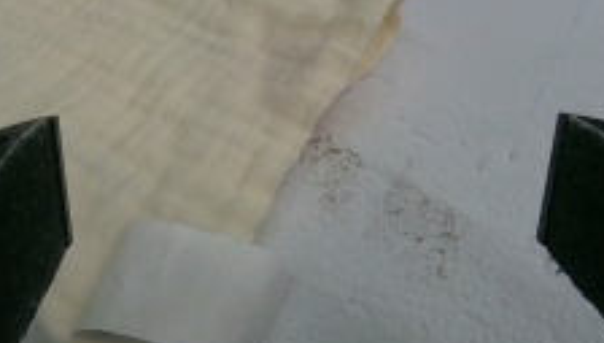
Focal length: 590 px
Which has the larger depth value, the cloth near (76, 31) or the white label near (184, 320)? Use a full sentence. In terms of distance to the camera, between the cloth near (76, 31) and the white label near (184, 320) the larger belongs to the cloth.
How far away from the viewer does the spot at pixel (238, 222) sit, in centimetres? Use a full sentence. Seen from the camera, the spot at pixel (238, 222) lies at a depth of 14.7 cm.
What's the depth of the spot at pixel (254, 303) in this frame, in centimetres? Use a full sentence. From the viewpoint of this photo, the spot at pixel (254, 303) is 13.3 cm away.
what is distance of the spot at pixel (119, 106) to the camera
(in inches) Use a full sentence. The camera sees the spot at pixel (119, 106) at a depth of 6.6 in.
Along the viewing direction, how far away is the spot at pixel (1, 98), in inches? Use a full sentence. From the viewpoint of this photo, the spot at pixel (1, 98) is 6.6 in away.
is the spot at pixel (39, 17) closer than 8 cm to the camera nope
